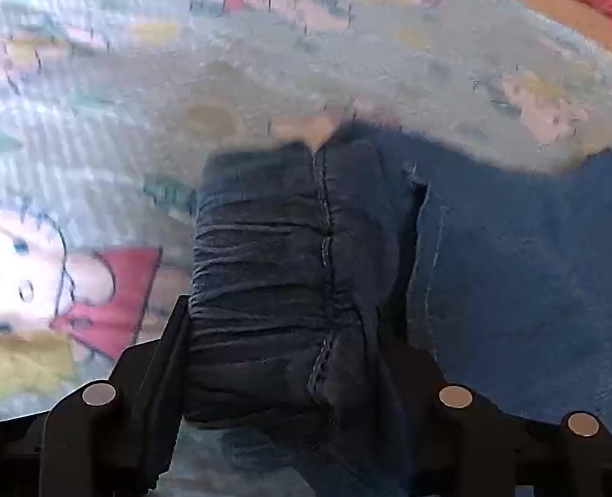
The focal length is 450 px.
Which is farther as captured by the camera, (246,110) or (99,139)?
(246,110)

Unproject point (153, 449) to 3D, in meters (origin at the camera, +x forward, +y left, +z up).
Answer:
(0.070, 0.026, -0.036)

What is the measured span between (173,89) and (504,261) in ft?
0.620

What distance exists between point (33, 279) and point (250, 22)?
0.232 m

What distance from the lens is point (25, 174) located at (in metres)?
0.166

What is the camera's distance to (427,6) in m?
0.390

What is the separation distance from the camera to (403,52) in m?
0.316

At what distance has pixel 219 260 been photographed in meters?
0.118

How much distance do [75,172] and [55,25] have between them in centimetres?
14.5

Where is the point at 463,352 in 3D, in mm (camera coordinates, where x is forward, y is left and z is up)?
(151, -57, -38)

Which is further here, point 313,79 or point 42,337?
point 313,79

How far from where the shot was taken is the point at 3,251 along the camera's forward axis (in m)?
0.148

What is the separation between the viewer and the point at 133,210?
0.172m

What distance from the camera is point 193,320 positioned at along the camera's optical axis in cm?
11.0

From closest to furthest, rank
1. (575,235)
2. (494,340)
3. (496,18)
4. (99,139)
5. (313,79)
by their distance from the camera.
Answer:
(494,340), (99,139), (575,235), (313,79), (496,18)

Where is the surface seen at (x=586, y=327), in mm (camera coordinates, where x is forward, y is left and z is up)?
(187, -139, -42)

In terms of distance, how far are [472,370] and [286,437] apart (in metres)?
0.077

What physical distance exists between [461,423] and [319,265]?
0.192ft

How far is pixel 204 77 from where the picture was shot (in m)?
0.235

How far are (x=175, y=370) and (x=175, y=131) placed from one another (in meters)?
0.144

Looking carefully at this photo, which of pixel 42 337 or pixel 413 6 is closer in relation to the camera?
pixel 42 337

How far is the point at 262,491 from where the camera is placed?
13.4cm

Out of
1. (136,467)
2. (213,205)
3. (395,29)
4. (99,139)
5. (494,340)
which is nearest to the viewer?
(136,467)
